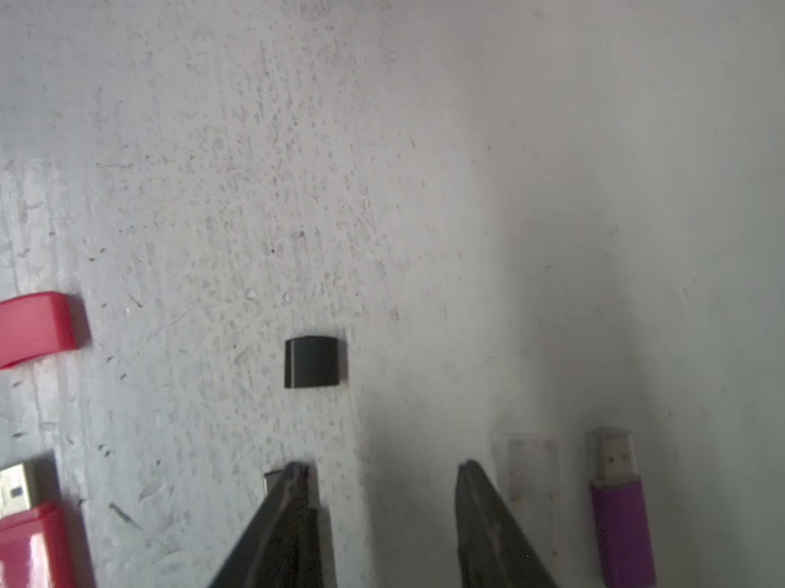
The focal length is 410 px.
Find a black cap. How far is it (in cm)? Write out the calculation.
Location: (309, 358)
Endpoints: (285, 362), (338, 362)
Size in pixels = 338 - 285 = 53 px
Real size ≈ 1.6 cm
Depth = focal length · real size / size in pixels = 410 · 1.6 / 53 = 12.4 cm
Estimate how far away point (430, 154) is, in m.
0.157
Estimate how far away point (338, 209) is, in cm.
14.6
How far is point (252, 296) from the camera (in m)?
0.135
